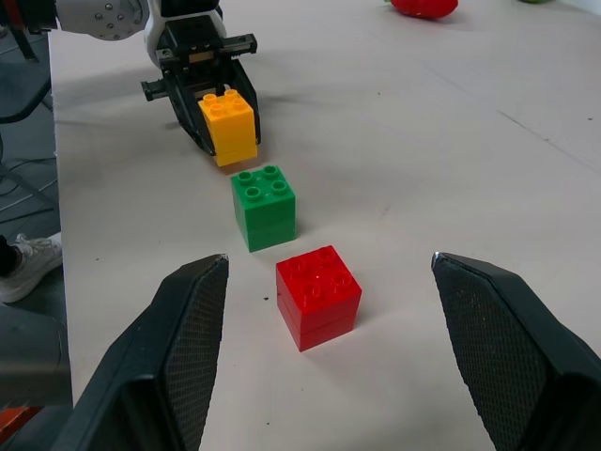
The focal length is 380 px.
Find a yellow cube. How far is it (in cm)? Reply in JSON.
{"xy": [228, 113], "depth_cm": 25.1}
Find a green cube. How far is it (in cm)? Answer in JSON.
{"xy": [264, 196], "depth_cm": 21.6}
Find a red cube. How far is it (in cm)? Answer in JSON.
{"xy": [317, 290], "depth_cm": 16.9}
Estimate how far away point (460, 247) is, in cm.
24.1
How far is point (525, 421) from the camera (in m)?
0.064
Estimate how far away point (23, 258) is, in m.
1.093
